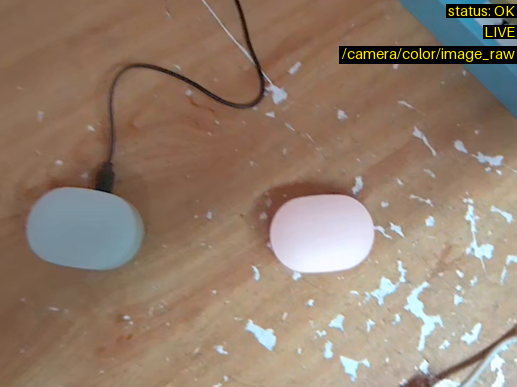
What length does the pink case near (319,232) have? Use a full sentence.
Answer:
At its longest, the pink case near (319,232) measures roughly 5.9 centimeters.
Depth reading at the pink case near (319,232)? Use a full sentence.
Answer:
The z-distance from the camera to the pink case near (319,232) is 25.5 centimeters.
